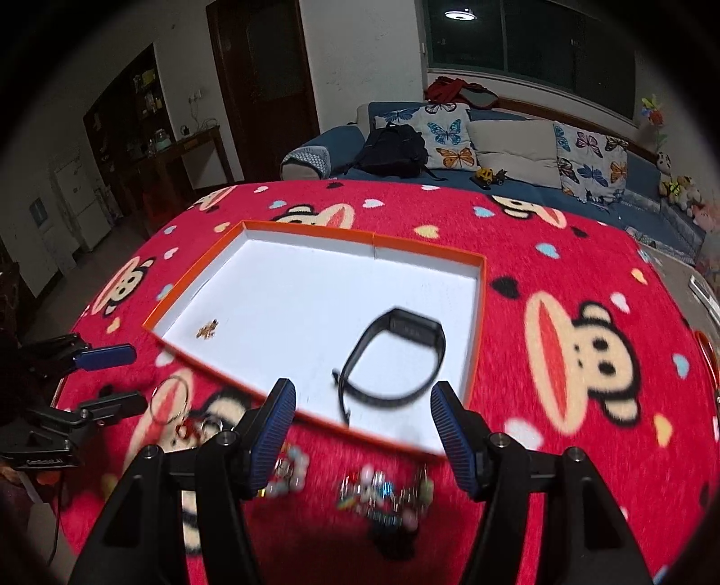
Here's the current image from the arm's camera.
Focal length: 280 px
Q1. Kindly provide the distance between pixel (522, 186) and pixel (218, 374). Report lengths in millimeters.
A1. About 1560 mm.

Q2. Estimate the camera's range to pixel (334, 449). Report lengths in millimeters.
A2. About 168 mm.

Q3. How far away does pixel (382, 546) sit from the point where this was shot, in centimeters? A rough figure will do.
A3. About 12 cm.

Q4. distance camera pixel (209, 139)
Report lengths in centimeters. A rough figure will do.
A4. About 182 cm.

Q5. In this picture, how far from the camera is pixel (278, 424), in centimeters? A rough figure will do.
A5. About 10 cm.

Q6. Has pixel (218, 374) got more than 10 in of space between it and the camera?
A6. No.

